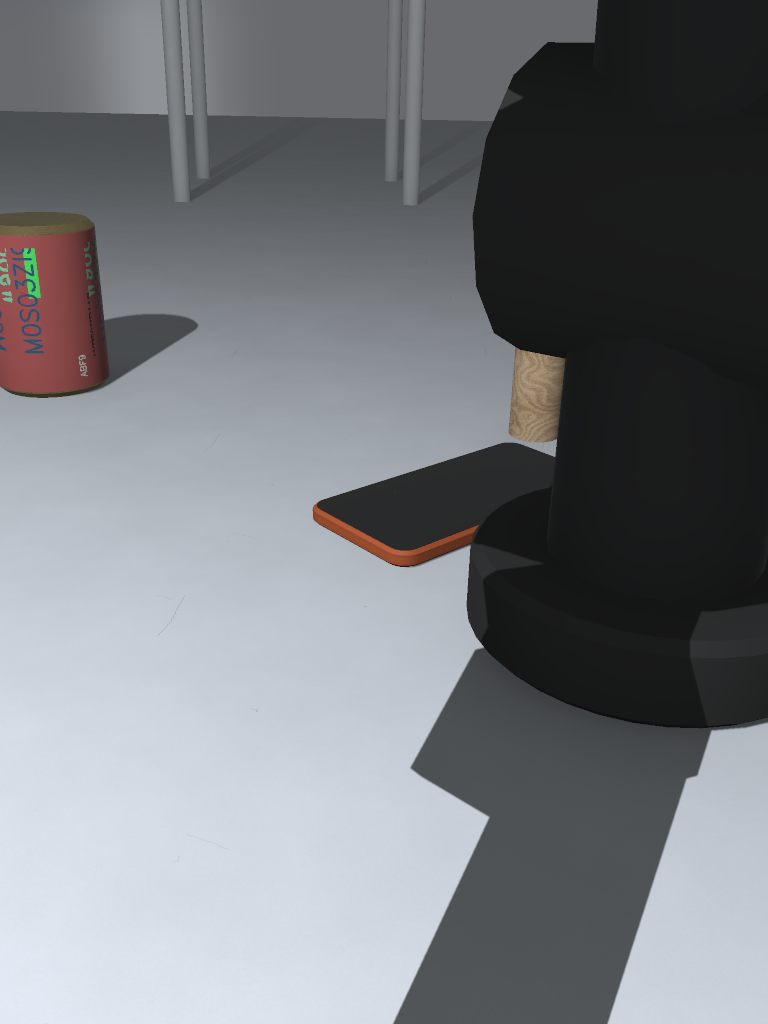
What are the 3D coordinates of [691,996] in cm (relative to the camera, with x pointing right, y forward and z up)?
(7.4, 23.0, -11.7)

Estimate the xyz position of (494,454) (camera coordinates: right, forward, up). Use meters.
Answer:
(0.062, 0.533, 0.032)

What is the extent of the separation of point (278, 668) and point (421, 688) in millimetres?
54

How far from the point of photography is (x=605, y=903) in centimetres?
25.5

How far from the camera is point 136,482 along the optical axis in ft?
1.661

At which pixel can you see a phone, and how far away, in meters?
(434, 503), 0.470 meters

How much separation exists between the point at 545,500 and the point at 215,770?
7.33 inches

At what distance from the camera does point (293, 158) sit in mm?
2392

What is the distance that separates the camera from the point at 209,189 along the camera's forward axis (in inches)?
68.45

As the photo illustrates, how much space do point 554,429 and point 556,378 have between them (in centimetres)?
3.2

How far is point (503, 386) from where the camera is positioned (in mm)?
677

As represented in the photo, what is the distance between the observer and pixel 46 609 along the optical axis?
1.267 ft

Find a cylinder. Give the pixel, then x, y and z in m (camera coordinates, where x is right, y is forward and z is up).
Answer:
(536, 396), at (0.090, 0.564, 0.068)

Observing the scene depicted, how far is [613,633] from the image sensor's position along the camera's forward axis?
0.315 metres

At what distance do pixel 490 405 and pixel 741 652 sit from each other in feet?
1.151

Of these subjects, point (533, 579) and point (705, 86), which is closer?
point (705, 86)

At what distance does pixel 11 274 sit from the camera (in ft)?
1.948

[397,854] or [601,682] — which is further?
[601,682]

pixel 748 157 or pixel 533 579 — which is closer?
pixel 748 157
